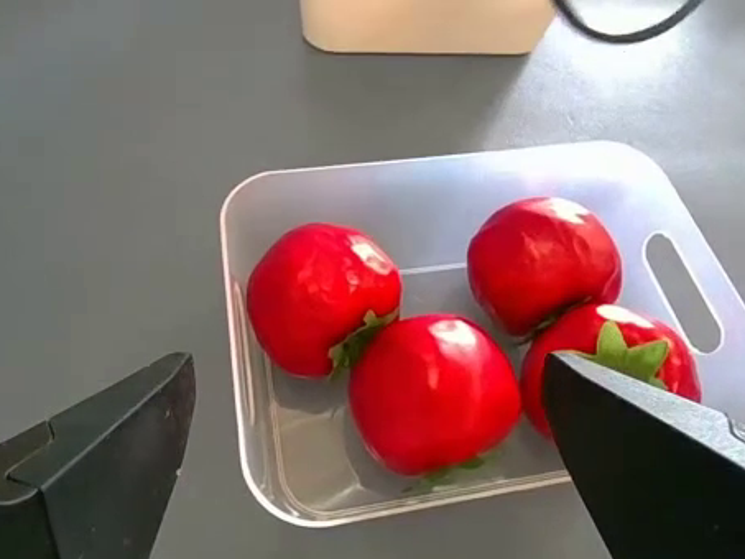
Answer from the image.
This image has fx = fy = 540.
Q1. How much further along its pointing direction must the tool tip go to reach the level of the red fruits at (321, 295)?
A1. Approximately 0.107m.

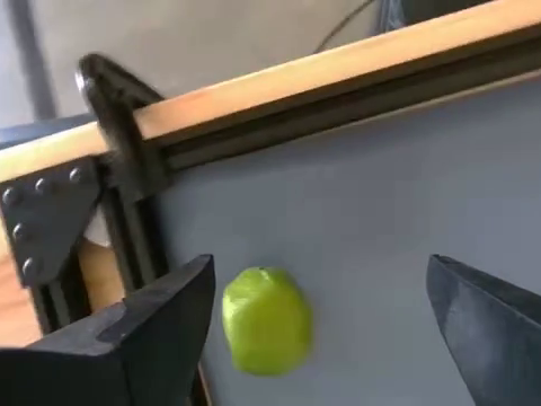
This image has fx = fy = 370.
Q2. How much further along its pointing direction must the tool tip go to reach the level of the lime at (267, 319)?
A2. Approximately 0.047m.

